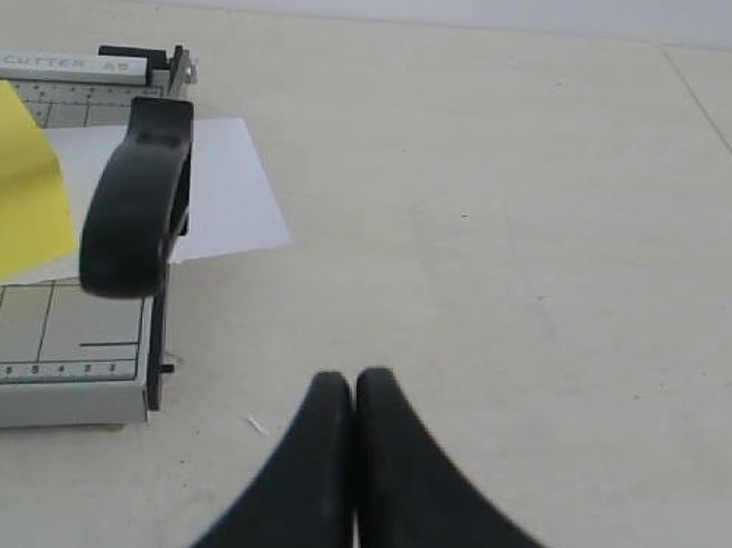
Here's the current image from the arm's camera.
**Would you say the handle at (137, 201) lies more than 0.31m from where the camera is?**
Nope

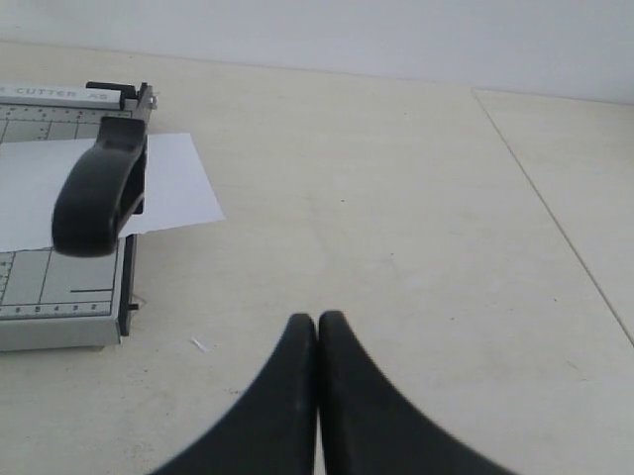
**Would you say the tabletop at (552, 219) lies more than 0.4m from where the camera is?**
Yep

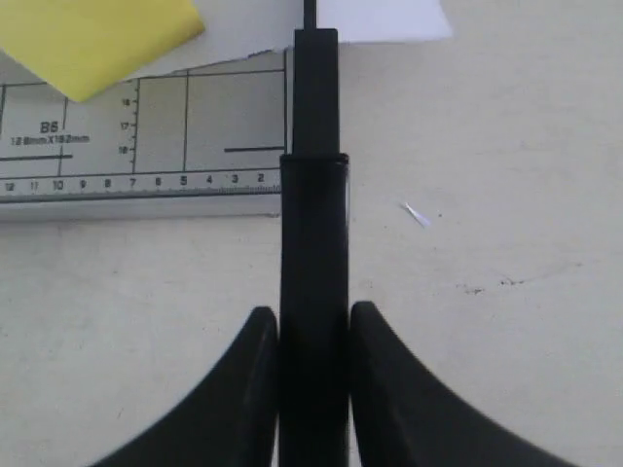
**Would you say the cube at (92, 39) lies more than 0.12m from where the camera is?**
Yep

